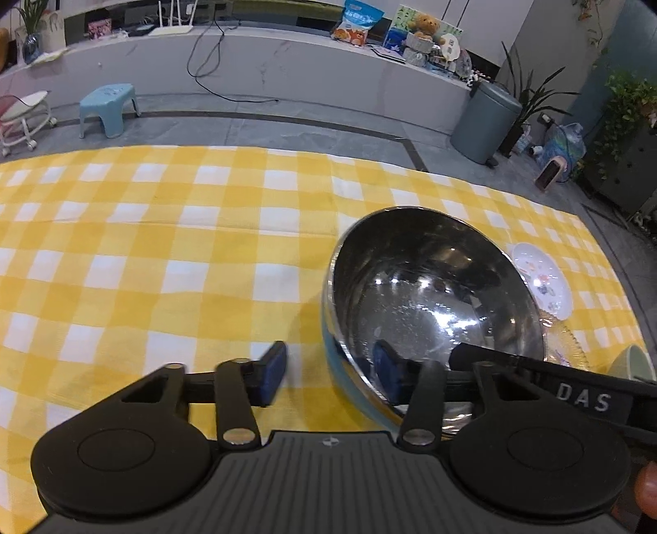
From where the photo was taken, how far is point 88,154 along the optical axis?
0.810 ft

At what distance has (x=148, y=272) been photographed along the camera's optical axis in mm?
194

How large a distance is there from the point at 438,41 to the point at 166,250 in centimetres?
167.7

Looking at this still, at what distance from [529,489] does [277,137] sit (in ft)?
3.83

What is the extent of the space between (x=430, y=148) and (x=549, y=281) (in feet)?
3.92

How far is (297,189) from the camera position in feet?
0.91

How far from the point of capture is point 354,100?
129.8cm

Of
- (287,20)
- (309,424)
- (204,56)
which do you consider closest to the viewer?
(309,424)

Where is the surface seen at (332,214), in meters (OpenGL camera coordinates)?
(0.003, 0.053, -0.271)

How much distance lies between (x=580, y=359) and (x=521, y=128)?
5.928 ft

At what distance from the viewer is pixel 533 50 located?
115.6 cm

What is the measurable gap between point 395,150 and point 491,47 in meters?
1.03

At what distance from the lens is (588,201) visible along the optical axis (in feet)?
5.89

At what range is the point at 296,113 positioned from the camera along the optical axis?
1.20 meters

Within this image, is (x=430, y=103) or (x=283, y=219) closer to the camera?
(x=283, y=219)

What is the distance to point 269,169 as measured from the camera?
0.29 meters

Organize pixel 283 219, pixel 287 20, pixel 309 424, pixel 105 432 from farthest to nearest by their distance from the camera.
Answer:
1. pixel 287 20
2. pixel 283 219
3. pixel 309 424
4. pixel 105 432

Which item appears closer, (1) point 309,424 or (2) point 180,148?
(1) point 309,424

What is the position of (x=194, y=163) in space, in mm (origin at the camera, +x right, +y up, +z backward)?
(-134, 110, -270)

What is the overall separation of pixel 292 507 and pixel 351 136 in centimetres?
128.7

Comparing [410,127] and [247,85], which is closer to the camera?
[247,85]

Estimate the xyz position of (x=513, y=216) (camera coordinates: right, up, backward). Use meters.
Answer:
(0.254, 0.081, -0.365)

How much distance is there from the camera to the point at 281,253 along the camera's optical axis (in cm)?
23.2
